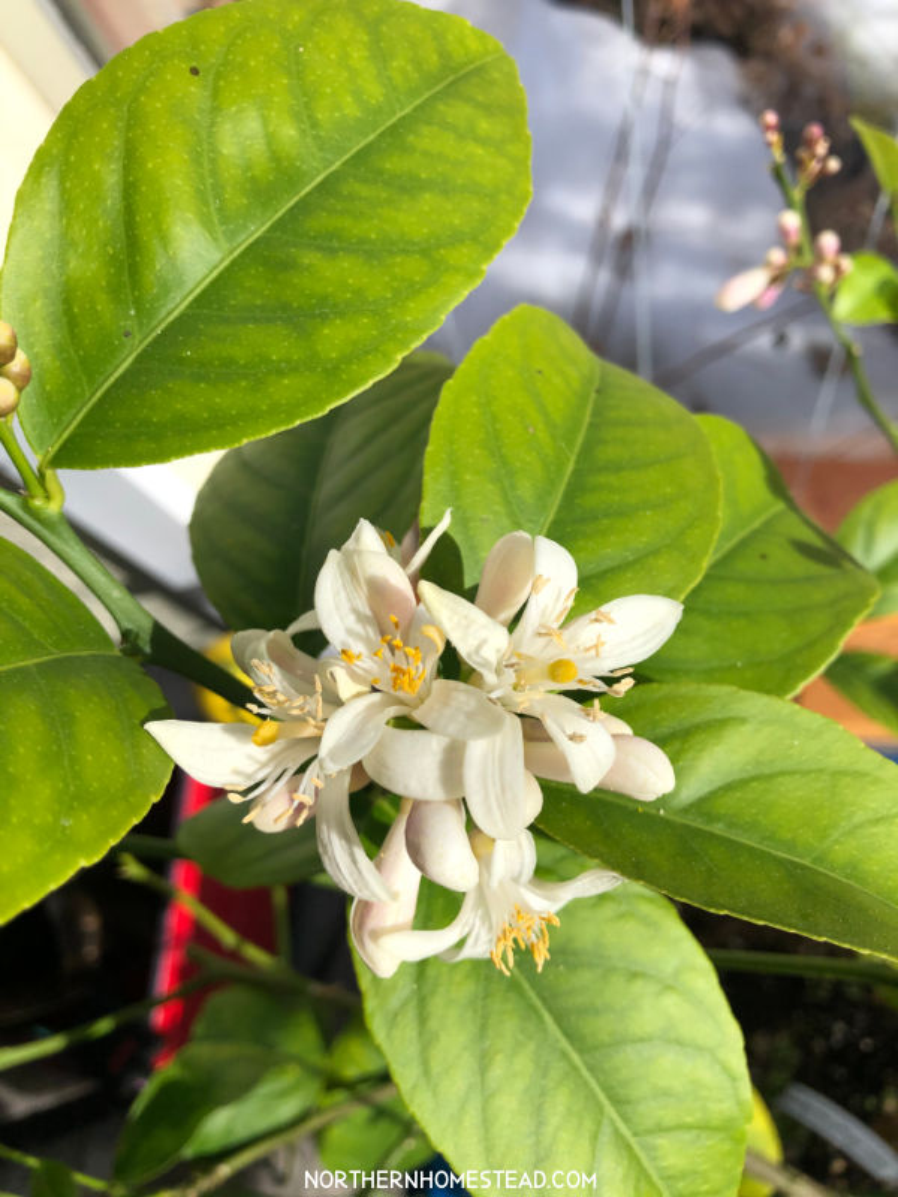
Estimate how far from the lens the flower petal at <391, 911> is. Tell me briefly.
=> Relative to the camera, the flower petal at <391, 911> sits at a depth of 8.0 inches.
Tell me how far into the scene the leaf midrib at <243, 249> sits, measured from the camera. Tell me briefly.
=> Measured from the camera, the leaf midrib at <243, 249> is 8.3 inches away.
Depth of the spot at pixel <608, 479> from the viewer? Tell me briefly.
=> The depth of the spot at pixel <608, 479> is 9.5 inches.
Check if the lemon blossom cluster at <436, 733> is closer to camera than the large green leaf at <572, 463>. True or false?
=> True.
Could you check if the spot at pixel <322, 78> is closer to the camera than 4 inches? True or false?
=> False.
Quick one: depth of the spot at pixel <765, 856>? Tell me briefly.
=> The spot at pixel <765, 856> has a depth from the camera of 8.0 inches.
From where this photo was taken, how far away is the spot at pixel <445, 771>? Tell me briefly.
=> The distance from the camera to the spot at pixel <445, 771> is 7.4 inches.
